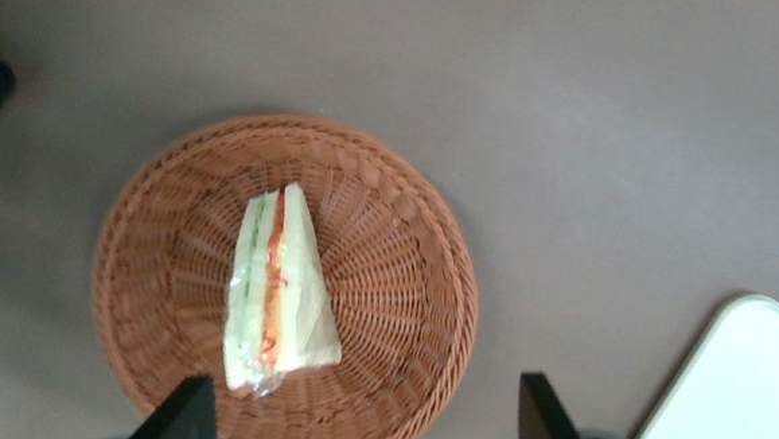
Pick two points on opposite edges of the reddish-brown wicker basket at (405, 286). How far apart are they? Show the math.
Actual size ≈ 29.1 cm
Opposite edges: (127, 186), (444, 406)
Apparent size = √((444 - 127)² + (406 - 186)²) = 386 px
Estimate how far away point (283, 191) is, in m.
0.41
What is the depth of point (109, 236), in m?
0.39
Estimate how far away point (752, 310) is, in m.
0.46
